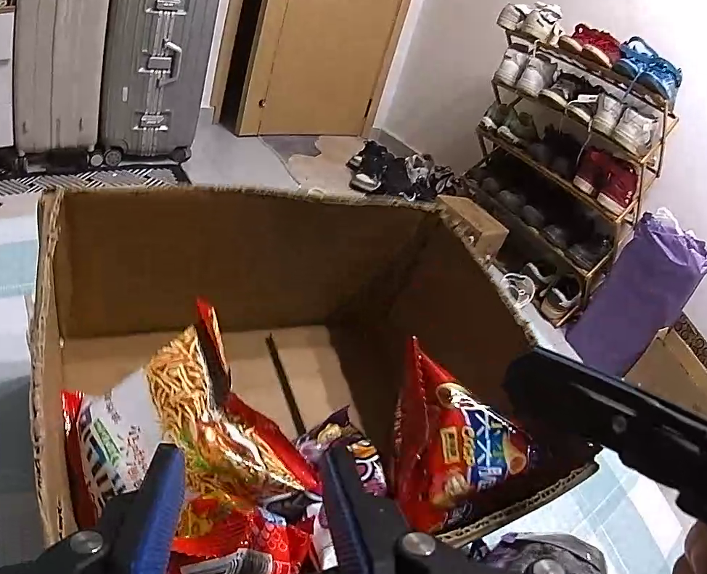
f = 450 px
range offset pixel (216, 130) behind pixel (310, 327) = 7.0 feet
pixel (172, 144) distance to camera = 6.3 feet
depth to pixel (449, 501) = 0.6 feet
